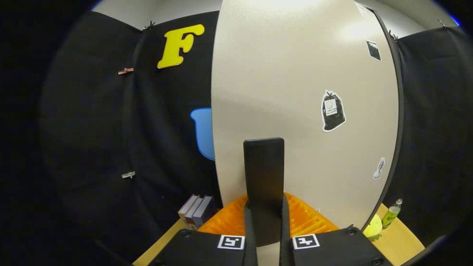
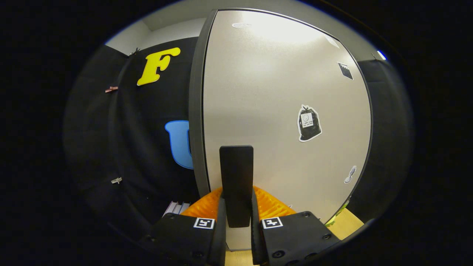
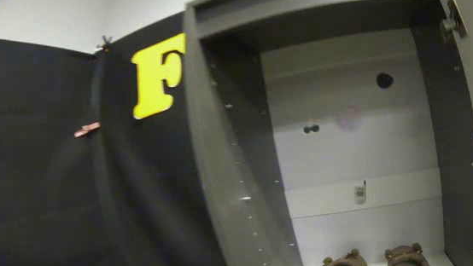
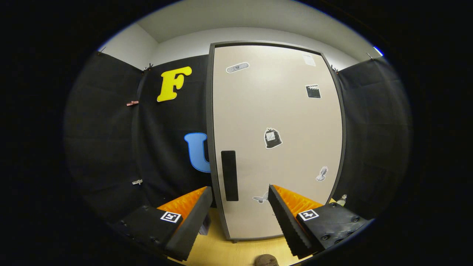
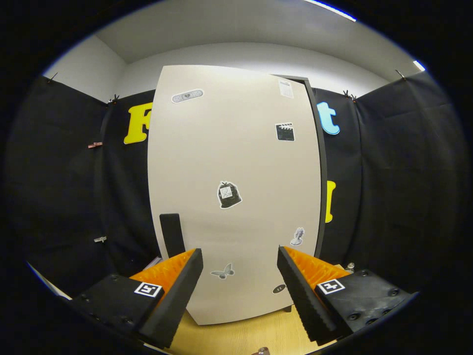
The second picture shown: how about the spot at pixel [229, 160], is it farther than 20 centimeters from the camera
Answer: Nope
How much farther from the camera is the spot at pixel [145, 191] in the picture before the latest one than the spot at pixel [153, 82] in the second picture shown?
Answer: 17.7 centimeters
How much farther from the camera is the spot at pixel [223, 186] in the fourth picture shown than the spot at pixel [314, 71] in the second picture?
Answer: 14.0 centimeters
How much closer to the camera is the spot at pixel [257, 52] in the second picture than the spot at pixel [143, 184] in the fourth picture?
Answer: 55.9 centimeters
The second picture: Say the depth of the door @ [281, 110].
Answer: 14.0 centimeters
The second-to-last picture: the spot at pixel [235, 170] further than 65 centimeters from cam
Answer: Nope
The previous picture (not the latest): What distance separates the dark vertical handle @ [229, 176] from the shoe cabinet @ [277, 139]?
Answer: 14.6 centimeters
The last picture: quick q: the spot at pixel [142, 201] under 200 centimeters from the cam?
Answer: Yep
